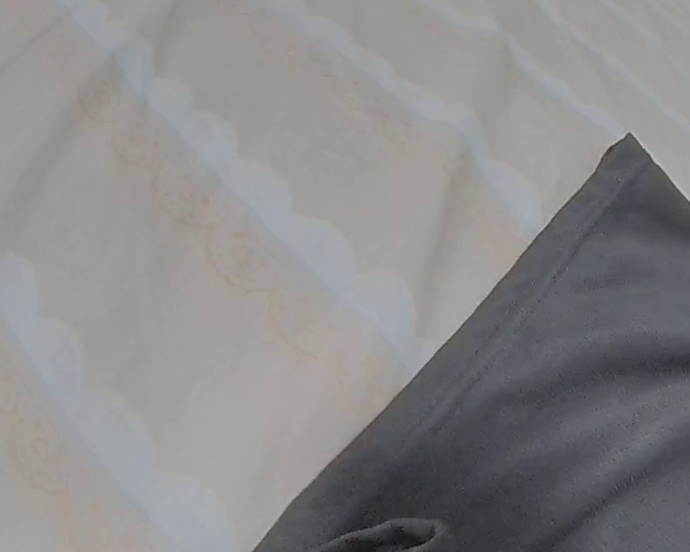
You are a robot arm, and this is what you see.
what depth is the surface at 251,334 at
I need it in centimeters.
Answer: 12.9 centimeters.
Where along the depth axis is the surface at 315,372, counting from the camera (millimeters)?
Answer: 125 millimeters.
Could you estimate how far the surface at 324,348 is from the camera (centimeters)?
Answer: 12.9 centimeters.
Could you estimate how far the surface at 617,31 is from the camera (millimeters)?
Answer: 261 millimeters.
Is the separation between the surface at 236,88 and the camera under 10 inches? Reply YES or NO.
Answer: YES.
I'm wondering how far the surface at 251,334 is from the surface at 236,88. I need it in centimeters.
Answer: 10.0 centimeters.
